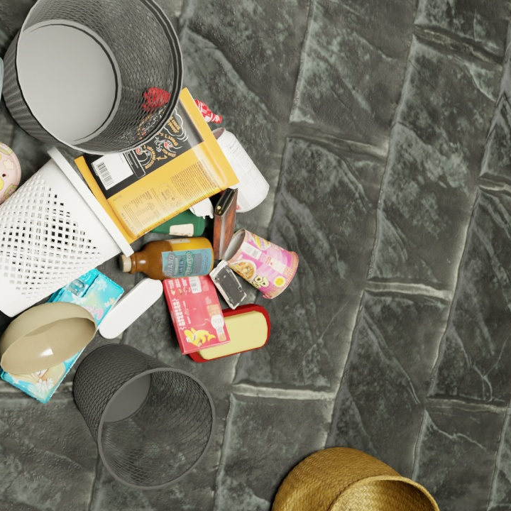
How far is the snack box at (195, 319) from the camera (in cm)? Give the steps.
Edges: (185, 277), (206, 348)
Physical size ≈ 12.8 cm
Size in pixels = √((206 - 185)² + (348 - 277)²) = 74 px
Focal length ≈ 650 px
Depth = focal length · physical size / size in pixels = 650 · 12.8 / 74 = 112.4 cm
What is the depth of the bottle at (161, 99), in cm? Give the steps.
Edges: (141, 105), (221, 117)
Physical size ≈ 13.6 cm
Size in pixels = √((221 - 141)² + (117 - 105)²) = 81 px
Depth = focal length · physical size / size in pixels = 650 · 13.6 / 81 = 109.1 cm
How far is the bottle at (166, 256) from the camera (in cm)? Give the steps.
Edges: (119, 264), (213, 254)
Physical size ≈ 15.9 cm
Size in pixels = √((213 - 119)² + (264 - 254)²) = 95 px
Depth = focal length · physical size / size in pixels = 650 · 15.9 / 95 = 108.8 cm
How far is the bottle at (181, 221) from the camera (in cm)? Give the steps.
Edges: (151, 230), (203, 233)
Physical size ≈ 8.7 cm
Size in pixels = √((203 - 151)² + (233 - 230)²) = 52 px
Depth = focal length · physical size / size in pixels = 650 · 8.7 / 52 = 108.7 cm
